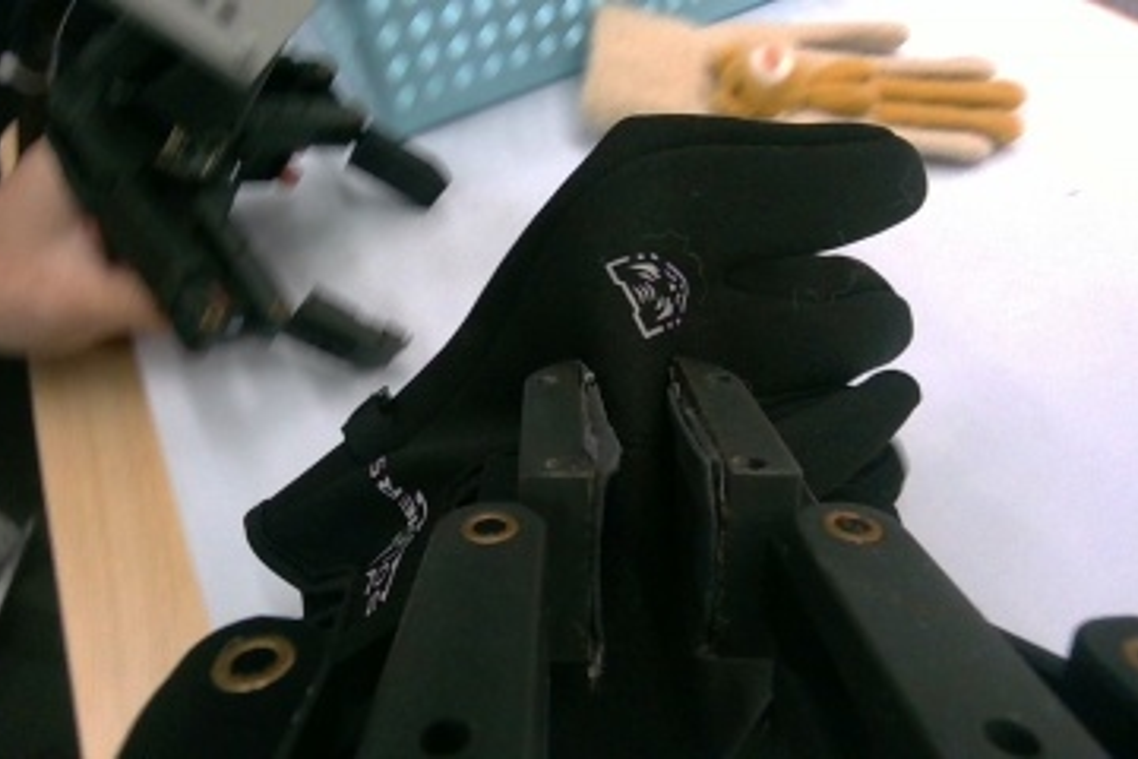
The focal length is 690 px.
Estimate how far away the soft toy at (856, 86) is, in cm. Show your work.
Physical size ≈ 19.6 cm
Opposite edges: (588, 60), (1019, 102)
Size in the image = √((1019 − 588)² + (102 − 60)²) = 433 px
Distance from the camera = focal length × physical size / size in the image = 690 × 19.6 / 433 = 31.2 cm
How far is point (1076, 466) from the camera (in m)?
0.23
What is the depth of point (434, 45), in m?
0.31
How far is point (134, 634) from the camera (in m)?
0.23
